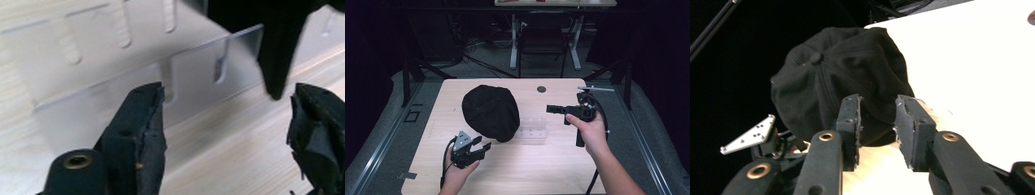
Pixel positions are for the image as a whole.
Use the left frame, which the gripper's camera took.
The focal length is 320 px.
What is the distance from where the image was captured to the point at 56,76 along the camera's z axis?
0.22m

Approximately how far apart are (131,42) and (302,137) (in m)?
0.17

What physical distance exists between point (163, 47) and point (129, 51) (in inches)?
1.21

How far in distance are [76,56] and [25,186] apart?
0.291ft

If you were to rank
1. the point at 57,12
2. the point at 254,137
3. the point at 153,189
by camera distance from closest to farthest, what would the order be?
1. the point at 153,189
2. the point at 254,137
3. the point at 57,12

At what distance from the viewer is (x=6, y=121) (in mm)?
232

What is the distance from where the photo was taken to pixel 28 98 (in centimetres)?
24.6

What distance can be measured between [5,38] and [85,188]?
0.495ft

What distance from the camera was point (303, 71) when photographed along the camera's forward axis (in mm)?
271

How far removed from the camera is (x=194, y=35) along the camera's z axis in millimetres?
265

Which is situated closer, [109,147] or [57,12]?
[109,147]

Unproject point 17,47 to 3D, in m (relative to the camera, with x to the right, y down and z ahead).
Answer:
(-0.090, -0.030, 0.192)

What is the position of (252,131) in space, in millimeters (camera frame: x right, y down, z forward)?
(60, 25, 230)

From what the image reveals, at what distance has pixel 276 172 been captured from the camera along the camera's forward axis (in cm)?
20.9

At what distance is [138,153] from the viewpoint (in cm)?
7.7

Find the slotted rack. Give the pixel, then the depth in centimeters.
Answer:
(134, 57), 24.7 centimeters

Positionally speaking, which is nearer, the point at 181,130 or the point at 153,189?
the point at 153,189

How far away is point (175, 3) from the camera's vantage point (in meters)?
0.23
